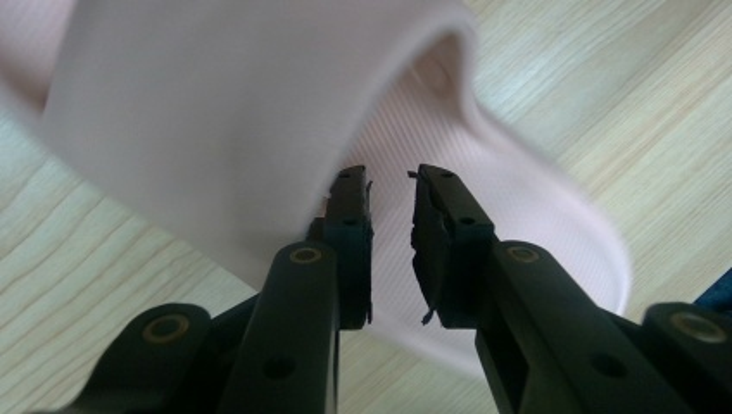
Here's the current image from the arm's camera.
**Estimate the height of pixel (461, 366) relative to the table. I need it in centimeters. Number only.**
0.0

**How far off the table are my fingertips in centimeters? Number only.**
4.4

